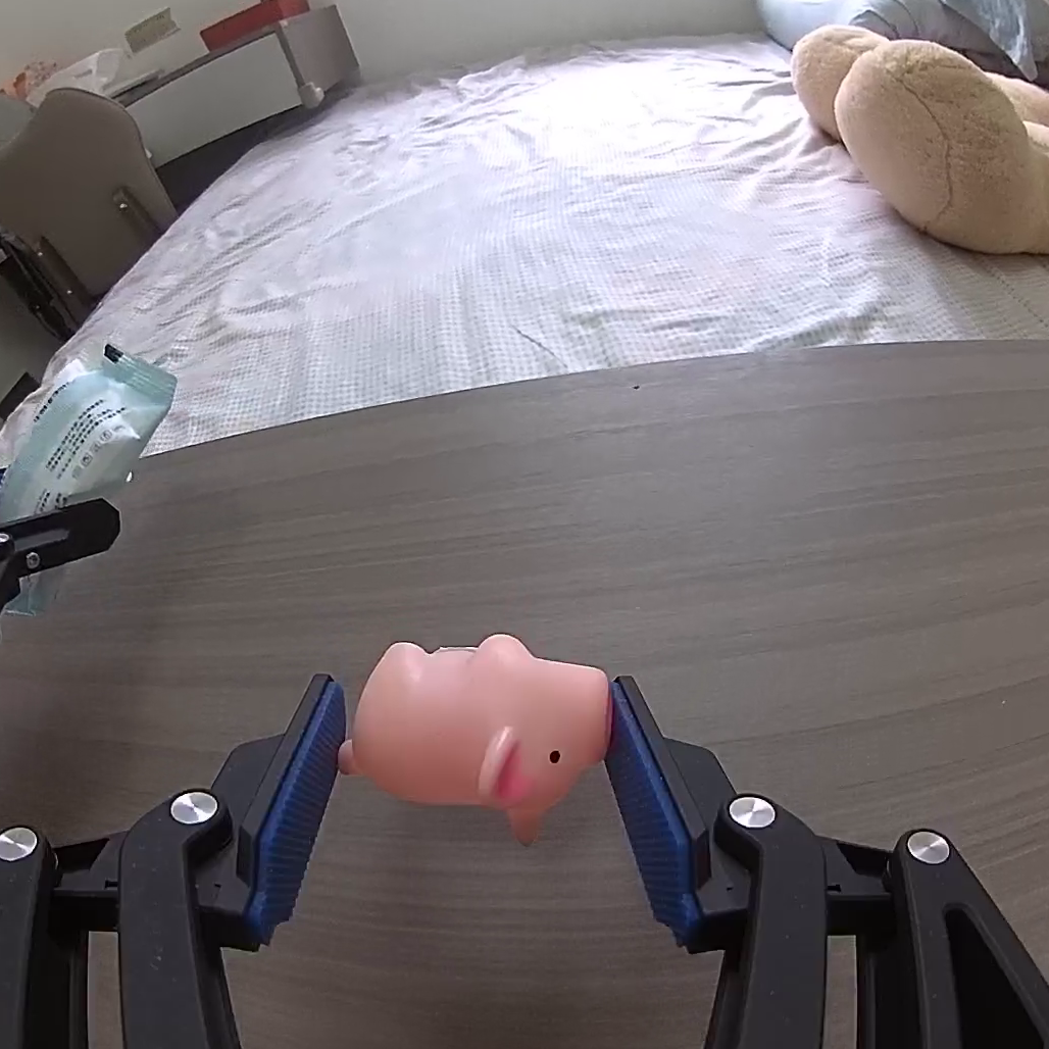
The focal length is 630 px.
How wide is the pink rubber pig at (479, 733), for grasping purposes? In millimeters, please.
43
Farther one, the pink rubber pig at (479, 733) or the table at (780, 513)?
table
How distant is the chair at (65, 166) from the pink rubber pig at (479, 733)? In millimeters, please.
1344
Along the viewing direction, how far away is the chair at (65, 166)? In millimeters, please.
878
